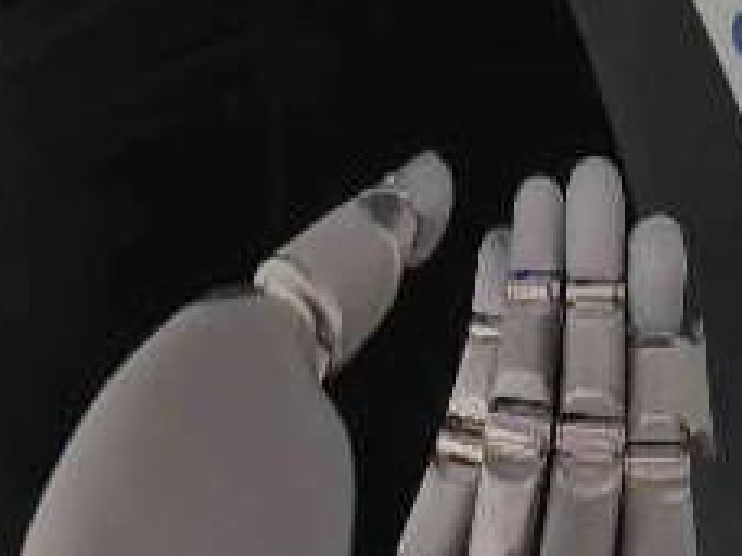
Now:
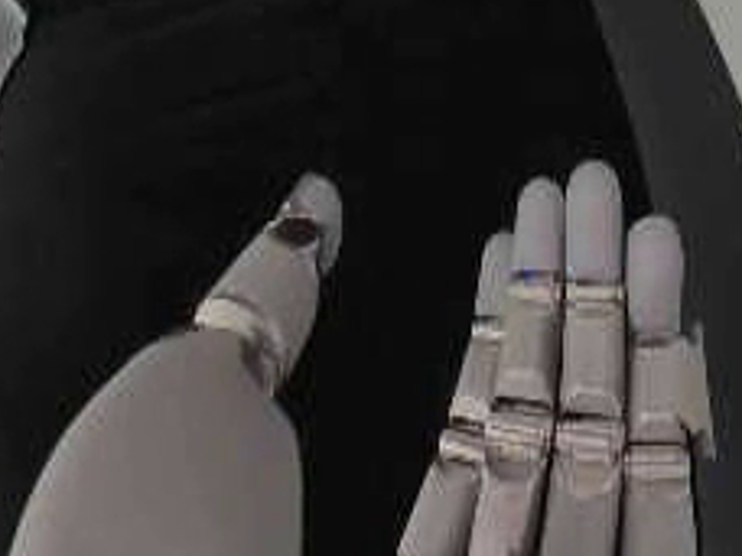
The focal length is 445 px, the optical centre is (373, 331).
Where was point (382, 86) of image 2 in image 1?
[326, 24]
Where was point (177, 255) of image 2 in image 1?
[136, 227]
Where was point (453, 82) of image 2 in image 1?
[398, 11]
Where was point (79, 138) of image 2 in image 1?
[26, 131]
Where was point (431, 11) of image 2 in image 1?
out of view
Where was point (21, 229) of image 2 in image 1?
out of view
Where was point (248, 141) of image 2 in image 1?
[196, 101]
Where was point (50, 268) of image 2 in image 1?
[11, 267]
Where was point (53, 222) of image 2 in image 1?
[9, 221]
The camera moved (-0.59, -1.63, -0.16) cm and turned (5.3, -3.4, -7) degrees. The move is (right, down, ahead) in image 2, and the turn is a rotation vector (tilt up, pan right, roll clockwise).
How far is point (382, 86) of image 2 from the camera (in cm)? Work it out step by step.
In image 1: (326, 24)
Lens distortion: too large to triangulate
Depth by eye ≈ 75.9 cm
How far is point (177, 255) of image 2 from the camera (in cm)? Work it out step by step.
In image 1: (136, 227)
Lens distortion: too large to triangulate
Depth by eye ≈ 77.2 cm
